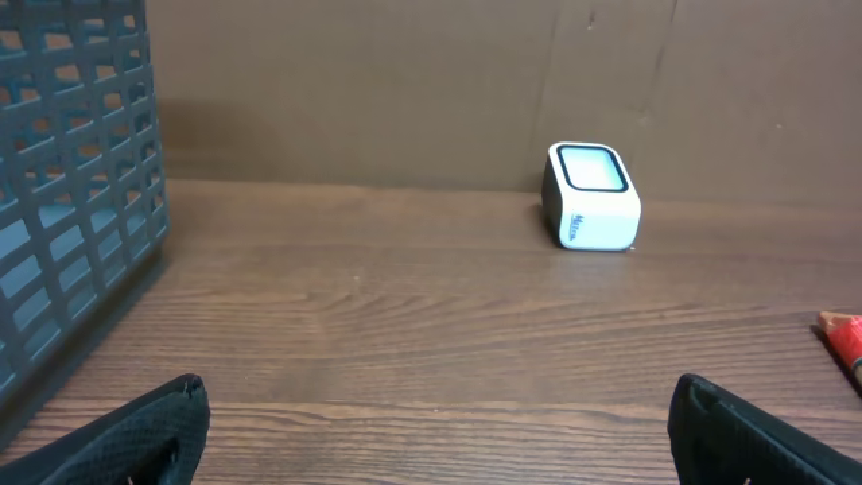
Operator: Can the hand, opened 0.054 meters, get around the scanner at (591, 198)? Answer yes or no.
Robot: No
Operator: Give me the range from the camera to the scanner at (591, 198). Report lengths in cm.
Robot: 47.6 centimeters
